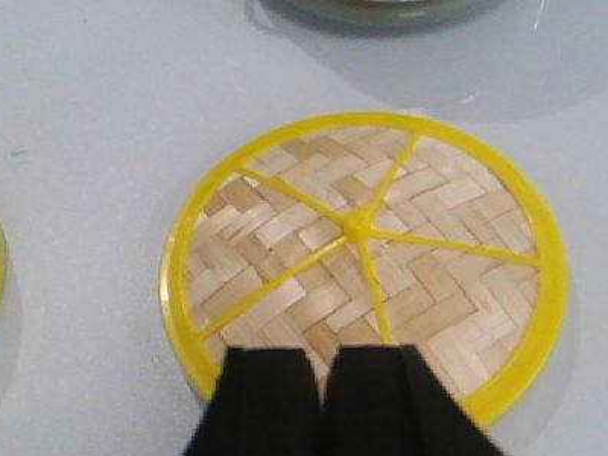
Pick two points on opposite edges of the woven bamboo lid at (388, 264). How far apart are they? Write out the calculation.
Physical span ≈ 21.9 cm
Opposite edges: (167, 241), (564, 283)
Apparent span = √((564 − 167)² + (283 − 241)²) = 399 px
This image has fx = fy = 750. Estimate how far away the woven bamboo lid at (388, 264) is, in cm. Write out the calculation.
Depth = focal length × physical span / apparent span = 750 × 21.9 / 399 = 41.2 cm
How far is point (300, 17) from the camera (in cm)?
57.0
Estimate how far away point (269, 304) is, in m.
0.386
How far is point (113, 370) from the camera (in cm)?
40.4
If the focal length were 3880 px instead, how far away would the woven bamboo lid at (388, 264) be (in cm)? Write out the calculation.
Depth = focal length × physical span / apparent span = 3880 × 21.9 / 399 = 213.0 cm
